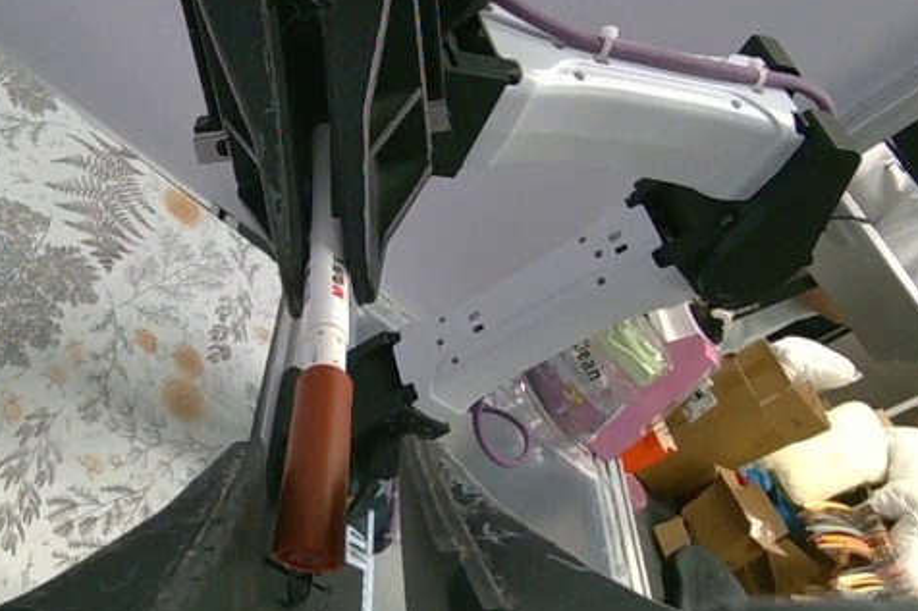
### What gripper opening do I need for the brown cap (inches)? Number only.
0.4

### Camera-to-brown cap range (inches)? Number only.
5.3

